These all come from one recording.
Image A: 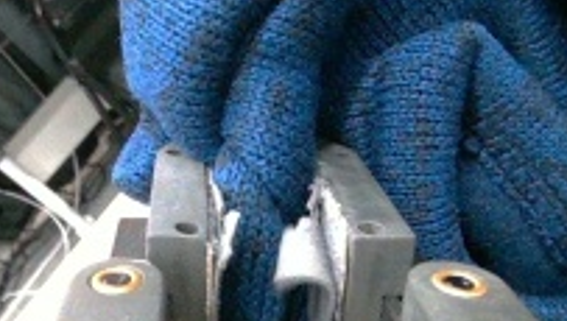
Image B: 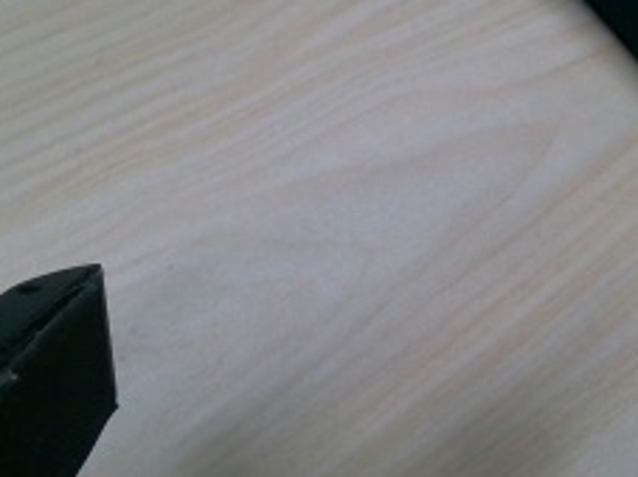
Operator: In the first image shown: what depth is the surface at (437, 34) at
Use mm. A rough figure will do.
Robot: 93 millimeters.
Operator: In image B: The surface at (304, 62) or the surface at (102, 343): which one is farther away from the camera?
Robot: The surface at (304, 62).
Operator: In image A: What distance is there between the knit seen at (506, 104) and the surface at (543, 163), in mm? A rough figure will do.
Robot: 10 millimeters.
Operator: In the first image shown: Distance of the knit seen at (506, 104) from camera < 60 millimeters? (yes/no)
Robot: No.
